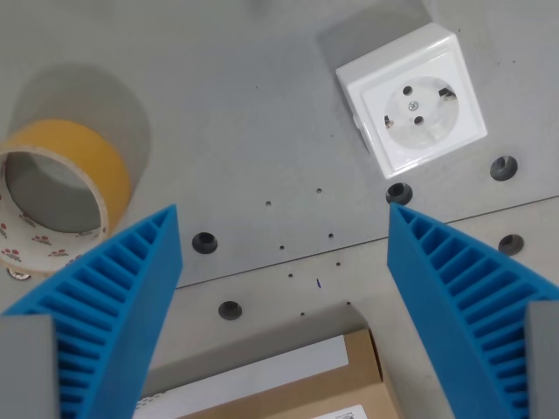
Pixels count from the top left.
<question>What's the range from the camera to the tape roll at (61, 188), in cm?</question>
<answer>35.7</answer>
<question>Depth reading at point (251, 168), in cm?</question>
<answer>35.2</answer>
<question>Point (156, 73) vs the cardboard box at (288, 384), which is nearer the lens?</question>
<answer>point (156, 73)</answer>
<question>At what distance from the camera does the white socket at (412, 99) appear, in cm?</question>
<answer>30.0</answer>
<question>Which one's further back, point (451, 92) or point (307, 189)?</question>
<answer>point (307, 189)</answer>
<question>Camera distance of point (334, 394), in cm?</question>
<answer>36.2</answer>
